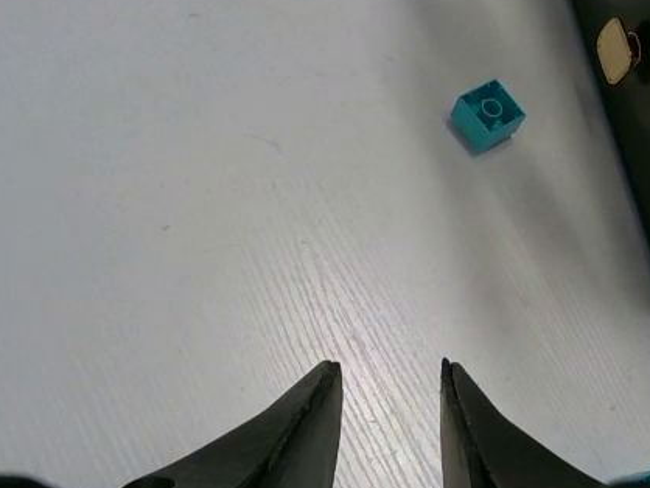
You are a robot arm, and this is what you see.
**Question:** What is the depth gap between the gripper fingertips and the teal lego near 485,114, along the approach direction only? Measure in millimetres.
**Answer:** 246mm.

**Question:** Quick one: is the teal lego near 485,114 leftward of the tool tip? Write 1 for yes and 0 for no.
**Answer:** 0

